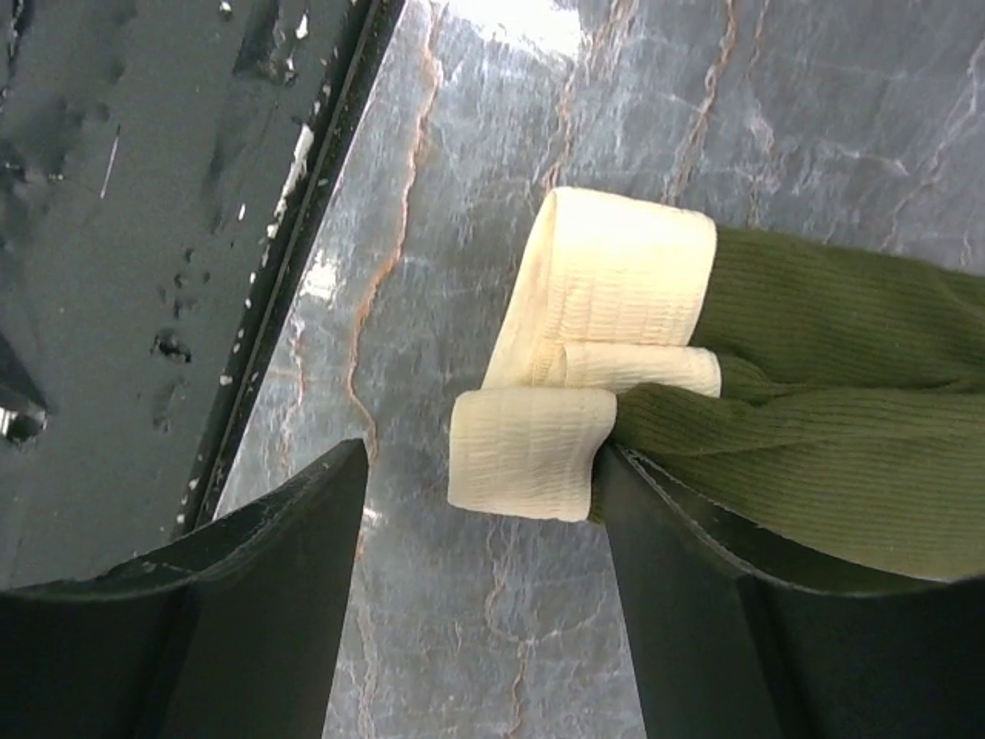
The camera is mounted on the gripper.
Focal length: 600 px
distance from camera to the olive cloth @ (811, 399)?
(A) 19.9cm
(B) 13.7cm
B
Which way, and how far, should the hand shift sideways to be centered on the olive cloth @ (811, 399)?
(A) right: 7.6cm
(B) left: 7.6cm
A
How far would the fingers have to move in a straight line to touch the ribbed green cloth @ (839, 439)?
(A) 17.4cm
(B) 8.4cm
B
